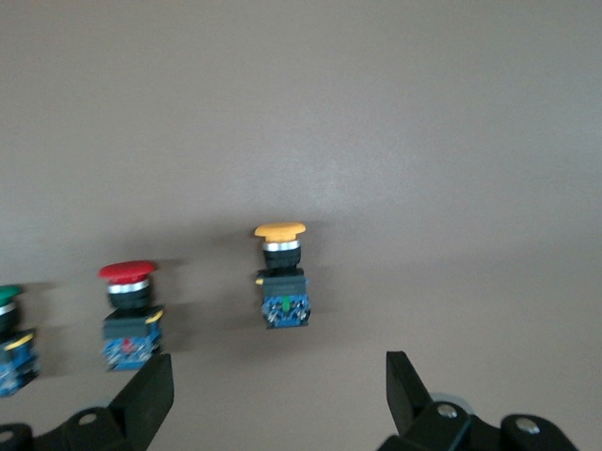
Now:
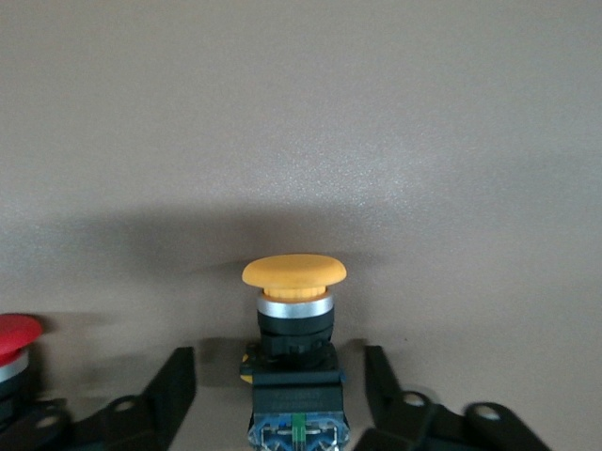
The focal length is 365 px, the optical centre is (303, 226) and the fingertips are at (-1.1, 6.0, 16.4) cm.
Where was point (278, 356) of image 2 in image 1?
[274, 269]
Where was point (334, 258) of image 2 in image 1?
[300, 223]
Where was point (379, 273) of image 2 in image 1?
[327, 231]
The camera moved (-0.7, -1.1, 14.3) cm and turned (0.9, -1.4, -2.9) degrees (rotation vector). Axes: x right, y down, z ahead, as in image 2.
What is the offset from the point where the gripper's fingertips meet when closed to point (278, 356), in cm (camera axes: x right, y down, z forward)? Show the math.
Same point in image 1: (274, 269)
Lens distortion: small
Corrected for the turn = (274, 269) rotated by (-0.9, 1.4, 2.9) degrees = (281, 273)
Parallax in y = 273 - 356 = -83 px
Pixels from centre = 273 - 226 = 47 px
Depth = (focal length × move down - pixels from centre × move ahead) / parallax = (365 × (-1.1) - 47 × 14.3) / (-83) = (-401.5 - 672.1) / (-83) = -1073.6 / (-83) = 12.9 cm
Right of the camera = (x - centre x) × depth / focal length = (278 - 303) × 12.9 / 365 = -0.9 cm
Down from the camera = (y - centre y) × depth / focal length = (356 - 226) × 12.9 / 365 = 4.6 cm
From the fingertips = (right, down, depth) - fingertips = (-0.9, 4.6, 12.9) - (-1.1, 6.0, 16.4) = (0.2, -1.4, -3.5) cm
Is that point where the fingertips would close? maybe
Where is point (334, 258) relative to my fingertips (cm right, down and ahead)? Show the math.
Same point in image 1: (300, 223)
Lens distortion: small
Corrected for the turn = (300, 223) rotated by (-0.9, 1.4, 2.9) degrees = (309, 229)
Parallax in y = 229 - 258 = -29 px
Pixels from centre = 229 - 226 = 3 px
Depth = (focal length × move down - pixels from centre × move ahead) / parallax = (365 × (-1.1) - 3 × 14.3) / (-29) = (-401.5 - 42.9) / (-29) = -444.4 / (-29) = 15.3 cm
Right of the camera = (x - centre x) × depth / focal length = (334 - 303) × 15.3 / 365 = 1.3 cm
Down from the camera = (y - centre y) × depth / focal length = (258 - 226) × 15.3 / 365 = 1.3 cm
From the fingertips = (right, down, depth) - fingertips = (1.3, 1.3, 15.3) - (-1.1, 6.0, 16.4) = (2.4, -4.7, -1.1) cm
Is that point where the fingertips would close? no
